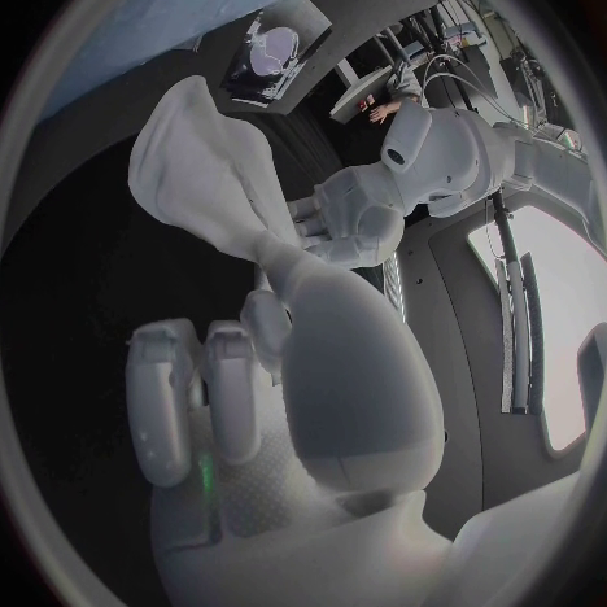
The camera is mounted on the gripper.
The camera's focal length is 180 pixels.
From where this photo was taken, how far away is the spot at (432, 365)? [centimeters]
151.6 centimeters.
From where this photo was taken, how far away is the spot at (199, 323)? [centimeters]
46.0 centimeters.
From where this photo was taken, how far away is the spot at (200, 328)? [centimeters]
45.8 centimeters.
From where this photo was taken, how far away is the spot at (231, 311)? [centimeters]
56.3 centimeters.
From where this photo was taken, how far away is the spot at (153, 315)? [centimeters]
35.0 centimeters.
